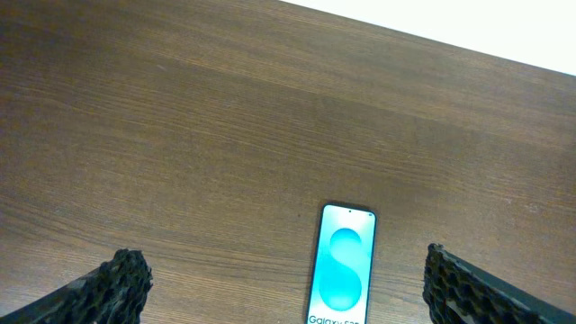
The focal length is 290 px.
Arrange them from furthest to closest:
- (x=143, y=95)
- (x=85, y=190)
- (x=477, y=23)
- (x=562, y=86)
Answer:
(x=562, y=86), (x=477, y=23), (x=143, y=95), (x=85, y=190)

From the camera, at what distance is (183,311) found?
1.150 feet

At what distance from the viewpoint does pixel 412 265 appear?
39.7 centimetres

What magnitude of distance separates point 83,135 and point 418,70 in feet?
1.658

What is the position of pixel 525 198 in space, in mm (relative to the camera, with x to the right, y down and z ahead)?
(363, 55, 443)

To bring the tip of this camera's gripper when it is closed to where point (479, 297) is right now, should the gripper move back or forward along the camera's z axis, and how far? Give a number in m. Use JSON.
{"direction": "back", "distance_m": 0.023}

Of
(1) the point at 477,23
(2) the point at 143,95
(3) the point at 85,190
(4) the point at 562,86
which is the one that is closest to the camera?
(3) the point at 85,190

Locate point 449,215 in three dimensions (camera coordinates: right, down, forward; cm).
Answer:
(23.4, 7.7, 42.1)

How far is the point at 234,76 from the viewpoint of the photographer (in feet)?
1.411

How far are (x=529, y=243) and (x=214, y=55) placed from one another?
1.782 feet

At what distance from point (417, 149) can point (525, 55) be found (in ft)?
0.872

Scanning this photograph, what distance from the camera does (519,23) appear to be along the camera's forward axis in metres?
0.430

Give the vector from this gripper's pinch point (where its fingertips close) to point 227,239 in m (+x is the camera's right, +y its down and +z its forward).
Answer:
(-0.078, 0.066, 0.281)

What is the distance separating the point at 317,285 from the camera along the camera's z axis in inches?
14.58

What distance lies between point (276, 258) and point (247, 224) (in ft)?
0.192

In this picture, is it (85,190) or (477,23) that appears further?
(477,23)

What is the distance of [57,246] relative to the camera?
1.149ft

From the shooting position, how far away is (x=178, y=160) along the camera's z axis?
39.2cm

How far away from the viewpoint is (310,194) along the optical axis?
15.87 inches

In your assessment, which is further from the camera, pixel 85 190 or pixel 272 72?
pixel 272 72

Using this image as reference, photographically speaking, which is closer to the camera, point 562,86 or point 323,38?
point 323,38

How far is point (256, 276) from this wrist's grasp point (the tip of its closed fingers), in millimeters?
299

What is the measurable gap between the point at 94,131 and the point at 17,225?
141mm

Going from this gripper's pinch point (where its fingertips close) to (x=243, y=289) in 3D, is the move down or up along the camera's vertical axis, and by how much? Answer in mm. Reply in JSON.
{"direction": "down", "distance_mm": 125}

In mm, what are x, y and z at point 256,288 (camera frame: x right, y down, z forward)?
(-41, 158, 367)

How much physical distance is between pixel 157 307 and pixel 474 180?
473 millimetres

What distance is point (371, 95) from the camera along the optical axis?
451 millimetres
